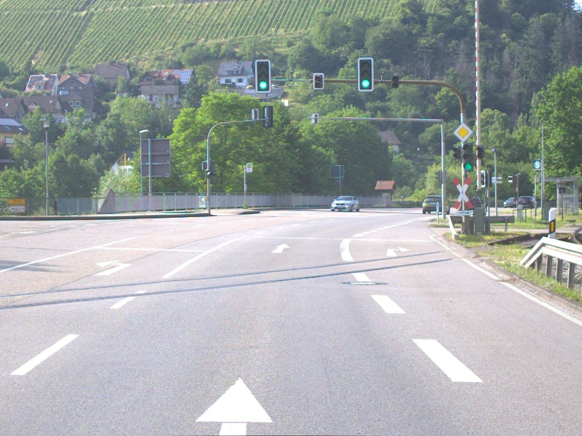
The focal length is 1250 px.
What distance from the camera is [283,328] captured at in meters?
14.4

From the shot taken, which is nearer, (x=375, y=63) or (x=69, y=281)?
(x=69, y=281)

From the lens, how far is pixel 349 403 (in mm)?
9413

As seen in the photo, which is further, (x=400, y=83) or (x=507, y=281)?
(x=400, y=83)

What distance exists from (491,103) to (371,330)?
1475 inches

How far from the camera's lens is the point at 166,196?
7850 cm

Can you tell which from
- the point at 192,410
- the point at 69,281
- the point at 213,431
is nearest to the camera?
the point at 213,431

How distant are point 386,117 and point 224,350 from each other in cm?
6290

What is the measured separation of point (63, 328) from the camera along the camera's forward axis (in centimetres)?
1406

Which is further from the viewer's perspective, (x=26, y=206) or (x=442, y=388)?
(x=26, y=206)

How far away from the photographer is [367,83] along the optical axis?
49.2 m

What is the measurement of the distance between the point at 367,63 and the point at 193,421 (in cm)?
4141

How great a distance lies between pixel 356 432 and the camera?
8.27 meters

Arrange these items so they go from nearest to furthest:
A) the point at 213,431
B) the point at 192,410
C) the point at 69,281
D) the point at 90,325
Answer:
1. the point at 213,431
2. the point at 192,410
3. the point at 90,325
4. the point at 69,281

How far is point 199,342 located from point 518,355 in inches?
129

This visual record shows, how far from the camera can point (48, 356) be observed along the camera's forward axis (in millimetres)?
11713

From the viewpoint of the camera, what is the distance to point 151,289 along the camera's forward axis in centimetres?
2034

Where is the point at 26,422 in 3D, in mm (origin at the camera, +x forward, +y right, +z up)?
(8390, -1786, -1372)

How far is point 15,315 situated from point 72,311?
89 centimetres

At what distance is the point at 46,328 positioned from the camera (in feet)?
46.1

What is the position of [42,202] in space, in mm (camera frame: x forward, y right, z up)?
(62691, -12553, 772)

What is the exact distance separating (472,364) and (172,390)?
3.29m

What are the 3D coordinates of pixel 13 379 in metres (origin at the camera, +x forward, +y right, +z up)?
(10.19, -2.28, -1.32)
